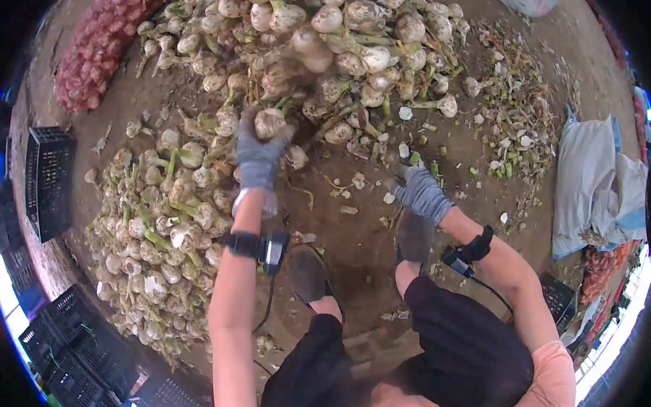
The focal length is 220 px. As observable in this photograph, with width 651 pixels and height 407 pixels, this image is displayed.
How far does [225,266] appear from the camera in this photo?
29.0cm

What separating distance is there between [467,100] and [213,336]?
0.699 meters

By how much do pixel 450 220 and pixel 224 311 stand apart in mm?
367

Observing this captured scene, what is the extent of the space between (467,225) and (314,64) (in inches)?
14.14

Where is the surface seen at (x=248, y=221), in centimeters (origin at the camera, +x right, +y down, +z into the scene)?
(-11.7, 2.7, 32.4)

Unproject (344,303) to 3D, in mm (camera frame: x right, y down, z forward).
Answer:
(51, 273, 562)

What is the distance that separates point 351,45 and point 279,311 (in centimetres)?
65.8

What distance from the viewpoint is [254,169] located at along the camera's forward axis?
320 millimetres

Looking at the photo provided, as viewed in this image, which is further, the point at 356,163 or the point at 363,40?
the point at 356,163

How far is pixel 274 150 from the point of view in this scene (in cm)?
32.8

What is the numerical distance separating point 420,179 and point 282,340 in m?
0.605

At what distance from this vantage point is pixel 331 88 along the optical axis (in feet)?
1.180

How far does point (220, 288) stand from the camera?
0.275 m

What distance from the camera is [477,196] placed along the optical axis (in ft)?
1.620

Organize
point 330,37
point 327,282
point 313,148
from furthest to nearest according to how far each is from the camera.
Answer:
point 327,282 > point 313,148 > point 330,37

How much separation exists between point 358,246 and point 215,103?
1.612ft

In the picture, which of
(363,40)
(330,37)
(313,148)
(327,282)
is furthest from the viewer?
(327,282)

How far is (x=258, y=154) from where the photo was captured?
0.319m

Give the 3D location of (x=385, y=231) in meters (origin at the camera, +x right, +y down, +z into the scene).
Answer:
(0.144, 0.068, 0.522)

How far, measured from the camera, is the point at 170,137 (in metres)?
0.413

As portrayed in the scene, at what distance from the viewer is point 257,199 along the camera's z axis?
1.069ft

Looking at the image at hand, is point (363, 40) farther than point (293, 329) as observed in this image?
No
